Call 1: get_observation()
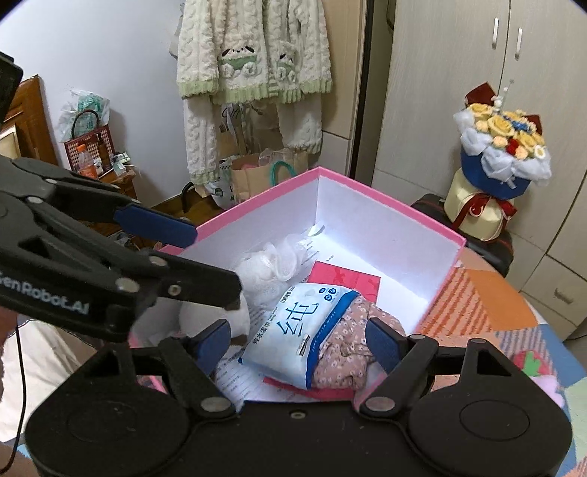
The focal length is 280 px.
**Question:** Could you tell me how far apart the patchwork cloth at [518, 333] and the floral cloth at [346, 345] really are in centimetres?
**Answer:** around 28.4 centimeters

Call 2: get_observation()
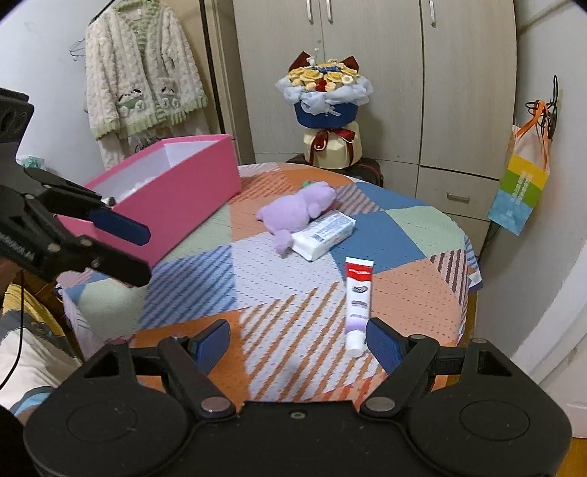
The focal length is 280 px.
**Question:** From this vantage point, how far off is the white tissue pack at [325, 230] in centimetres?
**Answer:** around 35.9 centimeters

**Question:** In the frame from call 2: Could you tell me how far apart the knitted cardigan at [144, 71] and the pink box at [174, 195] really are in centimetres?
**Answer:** around 99.8 centimeters

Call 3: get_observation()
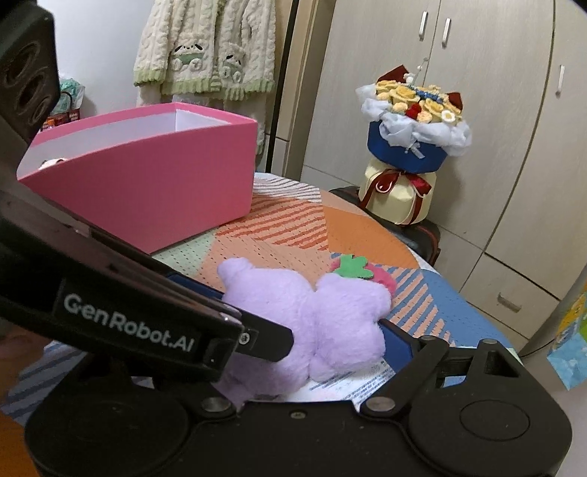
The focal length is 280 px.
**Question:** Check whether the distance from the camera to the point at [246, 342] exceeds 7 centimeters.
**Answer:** yes

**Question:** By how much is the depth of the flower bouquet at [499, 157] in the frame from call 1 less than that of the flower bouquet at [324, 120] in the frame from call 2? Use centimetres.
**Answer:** 32.8 centimeters

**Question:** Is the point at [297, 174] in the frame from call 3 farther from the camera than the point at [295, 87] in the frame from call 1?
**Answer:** yes

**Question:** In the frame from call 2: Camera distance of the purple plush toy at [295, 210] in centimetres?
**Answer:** around 36.0 centimeters

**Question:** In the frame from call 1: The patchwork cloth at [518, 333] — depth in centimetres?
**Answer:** around 28.9 centimeters

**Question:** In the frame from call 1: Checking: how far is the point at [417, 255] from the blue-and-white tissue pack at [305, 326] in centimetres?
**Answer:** around 15.8 centimeters

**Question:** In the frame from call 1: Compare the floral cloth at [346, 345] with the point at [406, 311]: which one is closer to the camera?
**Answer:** the floral cloth at [346, 345]

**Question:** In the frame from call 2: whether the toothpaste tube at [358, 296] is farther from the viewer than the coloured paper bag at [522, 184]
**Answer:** no

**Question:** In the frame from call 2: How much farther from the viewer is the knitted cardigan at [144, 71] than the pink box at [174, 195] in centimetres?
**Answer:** around 55.4 centimeters

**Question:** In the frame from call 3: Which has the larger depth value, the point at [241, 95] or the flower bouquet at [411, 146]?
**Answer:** the point at [241, 95]

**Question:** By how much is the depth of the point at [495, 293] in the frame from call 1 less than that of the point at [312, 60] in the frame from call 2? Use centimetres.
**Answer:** 40.8 centimeters

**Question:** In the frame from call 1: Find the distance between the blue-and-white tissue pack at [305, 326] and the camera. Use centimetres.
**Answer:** around 25.5 centimeters

